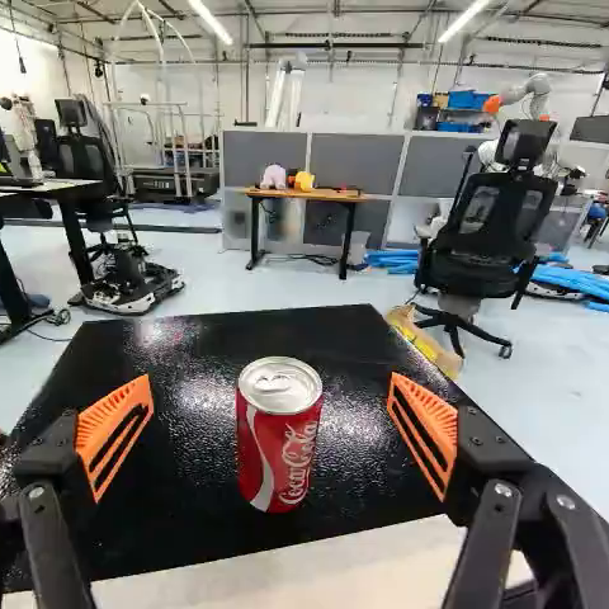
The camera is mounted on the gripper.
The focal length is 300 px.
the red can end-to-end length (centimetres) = 11.1
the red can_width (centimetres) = 5.0
